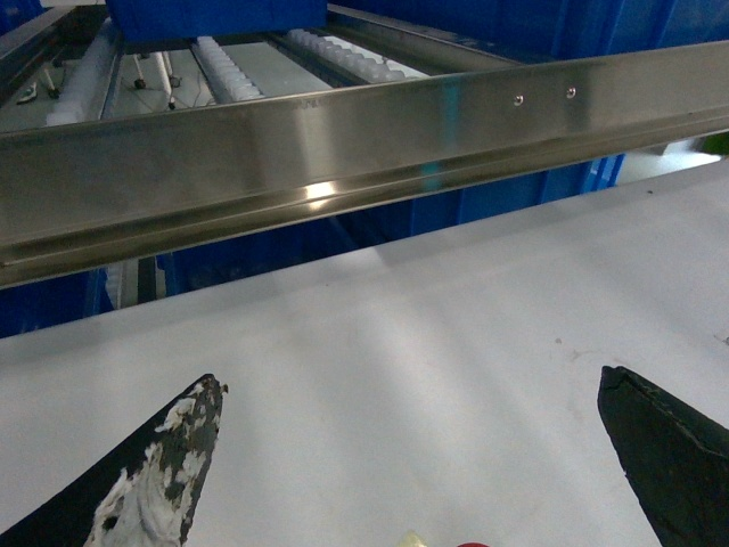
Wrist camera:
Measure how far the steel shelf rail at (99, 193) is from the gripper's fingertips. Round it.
28 cm.

